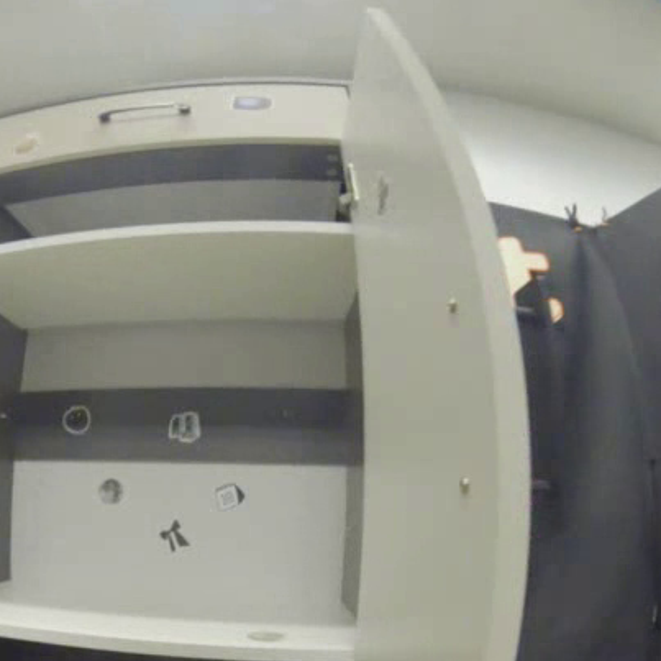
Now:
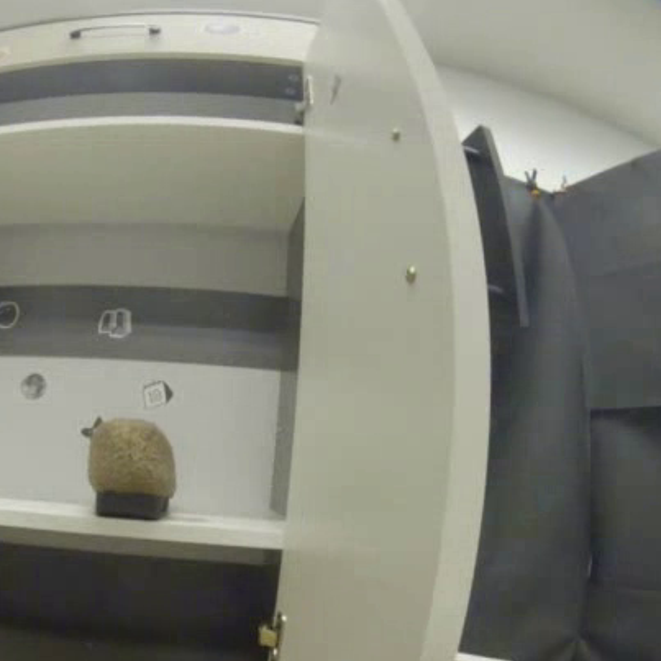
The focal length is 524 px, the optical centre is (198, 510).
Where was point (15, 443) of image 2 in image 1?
[99, 550]
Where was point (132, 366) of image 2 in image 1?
[203, 469]
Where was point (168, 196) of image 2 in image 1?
[223, 296]
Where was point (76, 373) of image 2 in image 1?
[150, 477]
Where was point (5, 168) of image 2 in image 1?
[59, 277]
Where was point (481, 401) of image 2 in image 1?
[504, 628]
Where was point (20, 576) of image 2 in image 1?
out of view
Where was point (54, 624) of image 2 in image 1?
out of view
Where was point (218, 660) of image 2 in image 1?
out of view
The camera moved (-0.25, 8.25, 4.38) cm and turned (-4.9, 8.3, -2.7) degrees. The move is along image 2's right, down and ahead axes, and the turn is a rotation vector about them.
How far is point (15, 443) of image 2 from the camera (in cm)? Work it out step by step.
In image 1: (99, 550)
Lens distortion: too large to triangulate
Depth: about 66.2 cm
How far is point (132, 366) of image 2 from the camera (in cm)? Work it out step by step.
In image 1: (203, 469)
Lens distortion: too large to triangulate
Depth: about 65.0 cm
